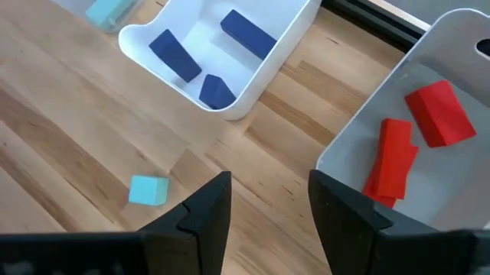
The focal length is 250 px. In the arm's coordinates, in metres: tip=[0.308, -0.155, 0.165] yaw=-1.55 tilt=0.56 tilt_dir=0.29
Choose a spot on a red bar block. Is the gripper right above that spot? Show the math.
Red bar block: pixel (436, 109)
Going straight down, the gripper lands at: (284, 182)
Offset right in the picture ≈ 0.150 m
Offset up in the picture ≈ 0.071 m
Picture right, in the arm's axes = (cos(yaw), sin(yaw)) = (cos(-1.55), sin(-1.55)) = (0.021, -1.000)
Picture up, in the arm's axes = (-sin(yaw), cos(yaw)) = (1.000, 0.021)
Move = offset right × picture right + offset up × picture up = 0.150 × (0.021, -1.000) + 0.071 × (1.000, 0.021) = (0.074, -0.149) m
Goal = tip + move = (0.308, -0.155) + (0.074, -0.149) = (0.382, -0.304) m
Length of the move = √(0.074² + (-0.149)²) = 0.166 m
Lined up (within 0.02 m)? 0.166 ≥ 0.02, so no
